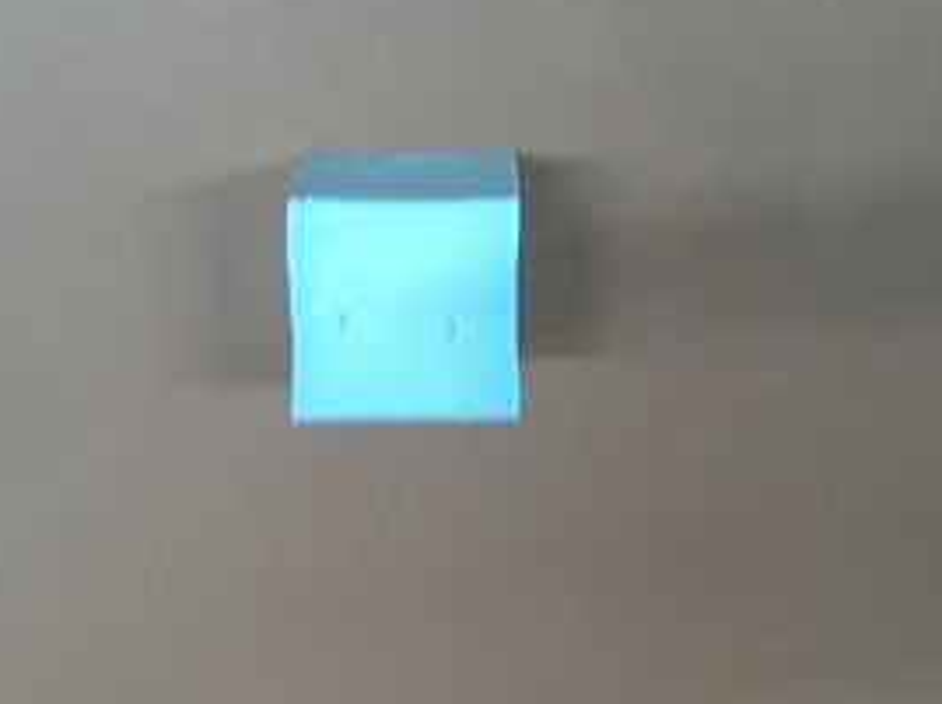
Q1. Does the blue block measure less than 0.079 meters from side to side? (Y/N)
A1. Y

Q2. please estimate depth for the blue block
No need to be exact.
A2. 0.34 meters

